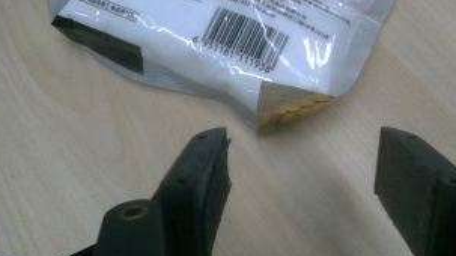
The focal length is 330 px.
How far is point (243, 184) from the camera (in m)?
0.138
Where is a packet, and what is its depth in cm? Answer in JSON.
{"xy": [235, 26], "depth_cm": 12.9}
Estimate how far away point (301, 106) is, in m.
0.131
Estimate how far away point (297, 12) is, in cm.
13.4
